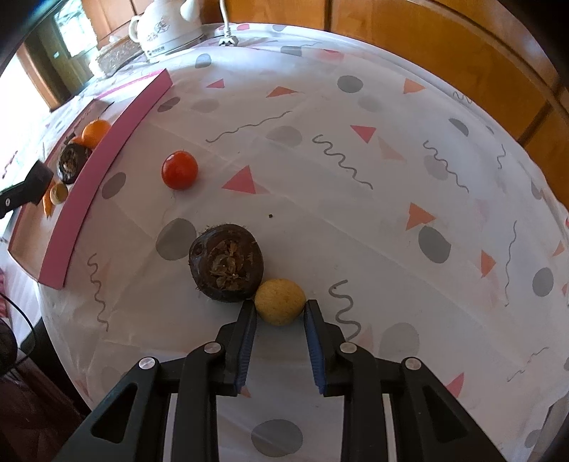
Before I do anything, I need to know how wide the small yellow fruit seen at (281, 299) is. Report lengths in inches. Approximately 1.0 inches.
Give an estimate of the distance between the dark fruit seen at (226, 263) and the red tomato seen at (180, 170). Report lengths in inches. Approximately 3.1 inches.
